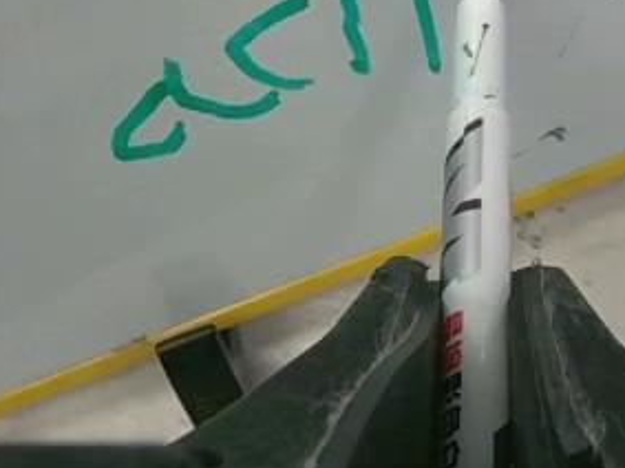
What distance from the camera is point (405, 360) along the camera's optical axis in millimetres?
99

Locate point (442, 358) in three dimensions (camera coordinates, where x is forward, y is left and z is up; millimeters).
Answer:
(122, -17, -16)

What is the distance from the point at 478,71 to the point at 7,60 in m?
0.082

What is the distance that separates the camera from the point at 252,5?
17.2 centimetres

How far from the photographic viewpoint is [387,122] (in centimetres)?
19.5

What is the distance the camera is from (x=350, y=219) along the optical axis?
0.699ft

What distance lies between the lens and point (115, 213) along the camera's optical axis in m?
0.202

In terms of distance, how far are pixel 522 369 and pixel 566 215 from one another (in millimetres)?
139

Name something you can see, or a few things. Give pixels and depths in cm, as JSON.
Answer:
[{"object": "grey marker", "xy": [473, 142], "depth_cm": 14.0}]

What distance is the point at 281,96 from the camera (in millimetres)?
188

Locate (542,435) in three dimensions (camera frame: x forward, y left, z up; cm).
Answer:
(8.3, -2.0, -1.8)

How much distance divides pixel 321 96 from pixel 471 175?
58mm

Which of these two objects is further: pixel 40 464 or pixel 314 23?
pixel 314 23

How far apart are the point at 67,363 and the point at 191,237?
0.045 metres

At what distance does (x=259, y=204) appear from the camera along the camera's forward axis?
20.7 centimetres

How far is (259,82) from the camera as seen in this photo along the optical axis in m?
0.185
